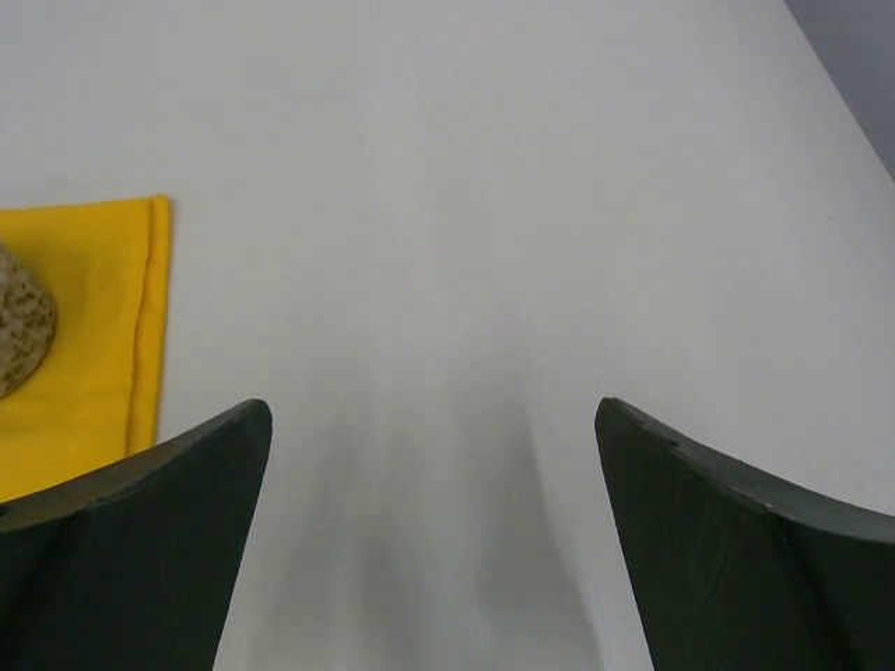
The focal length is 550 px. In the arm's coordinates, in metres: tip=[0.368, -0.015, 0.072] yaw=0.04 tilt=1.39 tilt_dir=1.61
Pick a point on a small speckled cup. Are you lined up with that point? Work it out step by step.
Small speckled cup: at (25, 301)
Where the gripper would land if it went straight down: (431, 473)
Gap right in the picture ≈ -0.148 m
Gap up in the picture ≈ 0.054 m
Picture right, in the arm's axes = (cos(yaw), sin(yaw)) = (cos(0.04), sin(0.04)) = (0.999, 0.040)
Picture up, in the arm's axes = (-sin(yaw), cos(yaw)) = (-0.040, 0.999)
Move = gap right × picture right + gap up × picture up = -0.148 × (0.999, 0.040) + 0.054 × (-0.040, 0.999) = (-0.150, 0.048) m
Goal = tip + move = (0.368, -0.015) + (-0.150, 0.048) = (0.218, 0.033) m
Length of the move = √((-0.150)² + 0.048²) = 0.157 m
Lined up (within 0.02 m)? 0.157 ≥ 0.02, so no
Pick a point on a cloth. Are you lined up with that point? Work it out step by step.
Cloth: at (86, 411)
Where the gripper would land if it went straight down: (431, 473)
Gap right in the picture ≈ -0.128 m
Gap up in the picture ≈ 0.020 m
Picture right, in the arm's axes = (cos(yaw), sin(yaw)) = (cos(0.04), sin(0.04)) = (0.999, 0.040)
Picture up, in the arm's axes = (-sin(yaw), cos(yaw)) = (-0.040, 0.999)
Move = gap right × picture right + gap up × picture up = -0.128 × (0.999, 0.040) + 0.020 × (-0.040, 0.999) = (-0.129, 0.015) m
Goal = tip + move = (0.368, -0.015) + (-0.129, 0.015) = (0.239, 0.000) m
Length of the move = √((-0.129)² + 0.015²) = 0.130 m
Lined up (within 0.02 m)? 0.130 ≥ 0.02, so no
